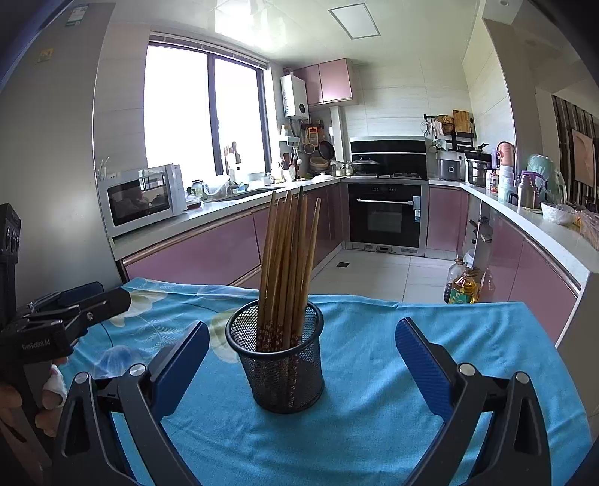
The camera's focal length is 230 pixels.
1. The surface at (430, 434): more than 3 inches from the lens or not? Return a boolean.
True
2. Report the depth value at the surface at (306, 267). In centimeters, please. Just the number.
23.1
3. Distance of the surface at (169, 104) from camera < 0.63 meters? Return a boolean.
False
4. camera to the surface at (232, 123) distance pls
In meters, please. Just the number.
1.827
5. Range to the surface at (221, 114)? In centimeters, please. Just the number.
167.7
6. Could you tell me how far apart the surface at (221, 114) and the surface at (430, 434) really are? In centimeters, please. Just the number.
228.1
